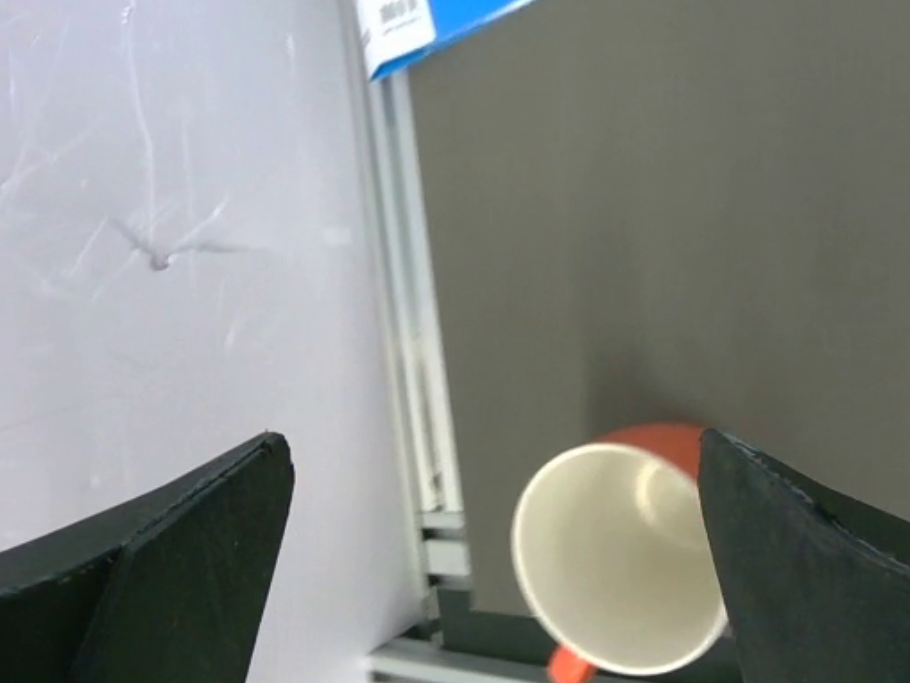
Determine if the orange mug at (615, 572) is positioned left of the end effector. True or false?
False.
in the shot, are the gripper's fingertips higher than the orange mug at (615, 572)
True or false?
True.
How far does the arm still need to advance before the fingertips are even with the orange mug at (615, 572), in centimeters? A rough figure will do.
4 centimeters.
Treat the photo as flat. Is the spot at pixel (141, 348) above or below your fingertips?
Above.
